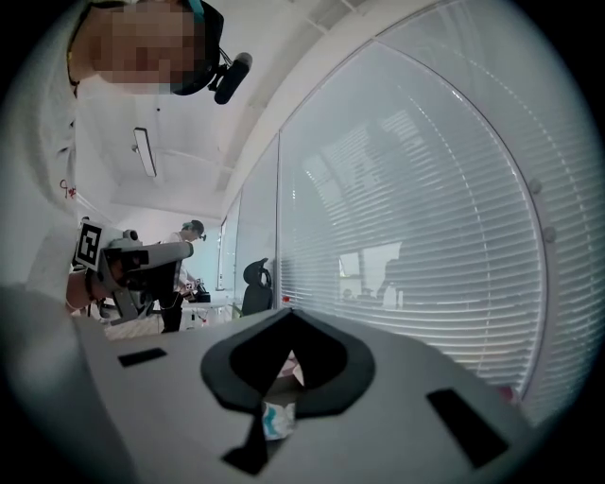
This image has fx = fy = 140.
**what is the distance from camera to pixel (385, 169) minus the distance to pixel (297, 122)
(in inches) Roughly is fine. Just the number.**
-20

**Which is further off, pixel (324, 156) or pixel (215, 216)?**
pixel (215, 216)

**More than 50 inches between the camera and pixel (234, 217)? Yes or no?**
yes

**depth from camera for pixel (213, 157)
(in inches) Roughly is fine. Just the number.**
97

